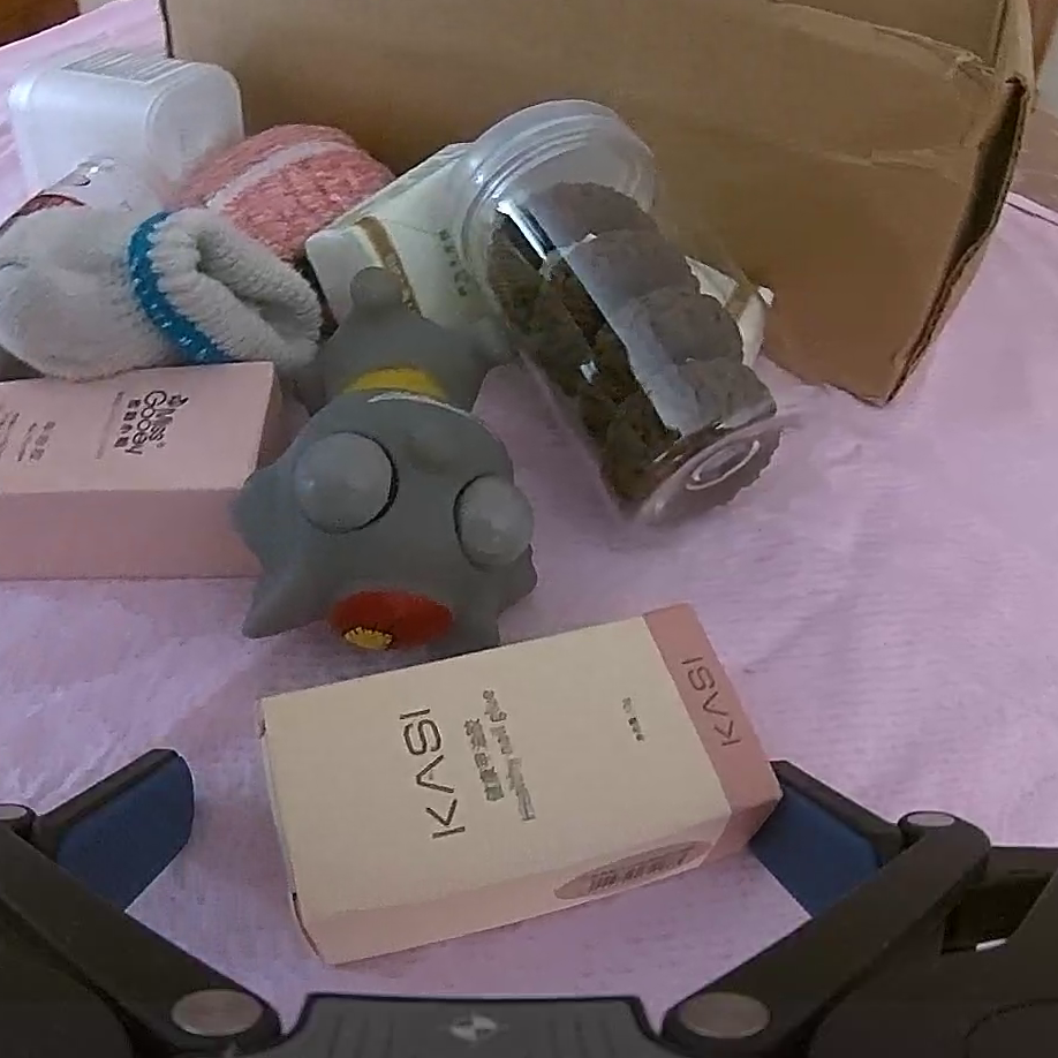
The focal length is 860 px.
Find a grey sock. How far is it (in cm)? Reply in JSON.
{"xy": [121, 297], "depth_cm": 15.9}
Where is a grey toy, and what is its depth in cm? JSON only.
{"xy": [387, 491], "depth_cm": 14.2}
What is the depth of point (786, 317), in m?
0.216
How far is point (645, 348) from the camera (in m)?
0.160
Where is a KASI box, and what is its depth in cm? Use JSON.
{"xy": [503, 802], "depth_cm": 12.6}
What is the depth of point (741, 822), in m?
0.127
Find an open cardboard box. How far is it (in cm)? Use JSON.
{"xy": [618, 65], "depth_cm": 18.7}
